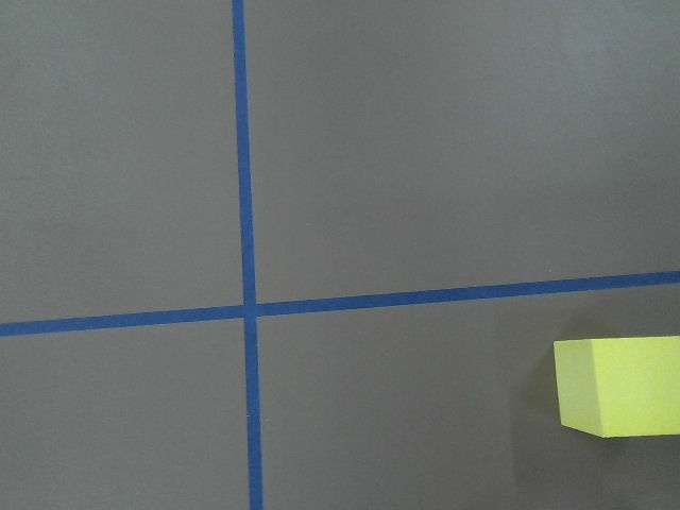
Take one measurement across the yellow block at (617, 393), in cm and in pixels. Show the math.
Actual size ≈ 6.3 cm
Endpoints: (616, 338), (619, 437)
Apparent size = √((619 − 616)² + (437 − 338)²) = 99 px
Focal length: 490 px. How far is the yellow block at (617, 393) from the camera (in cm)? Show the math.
Depth = focal length × actual size ÷ apparent size = 490 × 6.3 ÷ 99 = 31.2 cm
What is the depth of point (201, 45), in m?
0.427
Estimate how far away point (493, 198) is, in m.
0.404
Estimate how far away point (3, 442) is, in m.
0.371
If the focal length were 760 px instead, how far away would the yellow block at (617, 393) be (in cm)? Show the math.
Depth = focal length × actual size ÷ apparent size = 760 × 6.3 ÷ 99 = 48.4 cm
